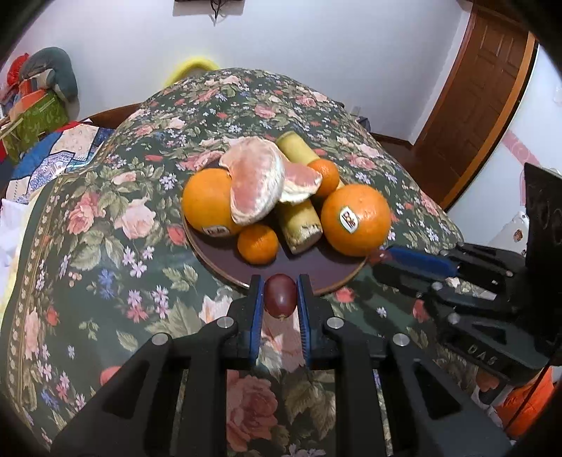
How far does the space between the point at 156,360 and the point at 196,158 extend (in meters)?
0.267

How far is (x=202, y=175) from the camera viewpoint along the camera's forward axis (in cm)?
16.2

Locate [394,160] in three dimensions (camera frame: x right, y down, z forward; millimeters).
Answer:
(259, -150, 428)

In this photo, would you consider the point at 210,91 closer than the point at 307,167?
No

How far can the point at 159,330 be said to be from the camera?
0.402 ft

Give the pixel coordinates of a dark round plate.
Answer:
(309, 270)

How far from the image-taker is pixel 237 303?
3.74 inches

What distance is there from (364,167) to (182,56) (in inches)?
51.36

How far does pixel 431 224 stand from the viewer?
0.965 feet

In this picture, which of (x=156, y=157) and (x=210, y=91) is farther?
(x=210, y=91)

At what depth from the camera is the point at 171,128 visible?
33.6 cm

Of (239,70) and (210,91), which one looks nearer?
(210,91)

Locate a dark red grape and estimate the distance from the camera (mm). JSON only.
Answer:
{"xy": [280, 297], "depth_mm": 107}

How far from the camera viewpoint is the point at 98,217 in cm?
15.4

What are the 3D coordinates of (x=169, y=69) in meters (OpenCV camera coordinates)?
(-0.688, -0.961, 0.929)

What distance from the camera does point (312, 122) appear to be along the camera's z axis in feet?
1.412

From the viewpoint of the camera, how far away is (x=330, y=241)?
0.185 metres

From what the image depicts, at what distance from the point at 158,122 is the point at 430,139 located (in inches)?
90.78

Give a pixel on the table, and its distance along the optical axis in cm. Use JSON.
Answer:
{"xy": [105, 229], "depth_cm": 15.1}

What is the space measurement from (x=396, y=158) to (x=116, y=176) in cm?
212.3

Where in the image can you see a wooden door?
(481, 105)
